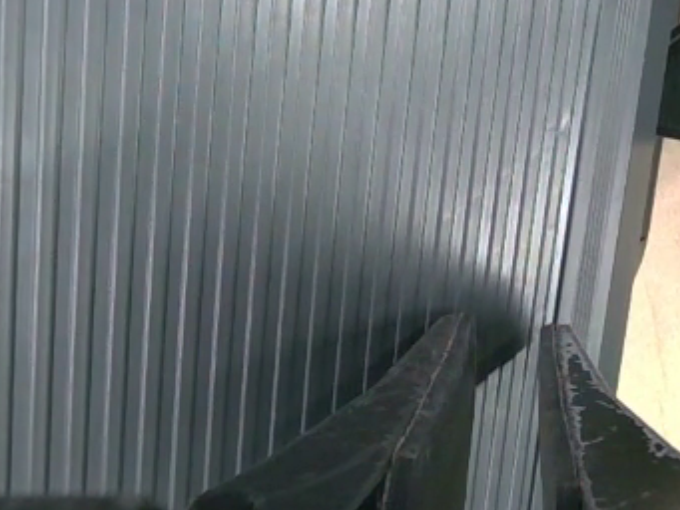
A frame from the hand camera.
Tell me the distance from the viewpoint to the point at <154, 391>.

14.4 centimeters

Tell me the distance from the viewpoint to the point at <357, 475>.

8.4 centimeters

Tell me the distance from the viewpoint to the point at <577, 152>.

14.9 centimeters

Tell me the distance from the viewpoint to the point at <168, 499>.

15.0 centimeters

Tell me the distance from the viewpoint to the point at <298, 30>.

13.4 centimeters

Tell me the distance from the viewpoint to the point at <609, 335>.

16.4 centimeters

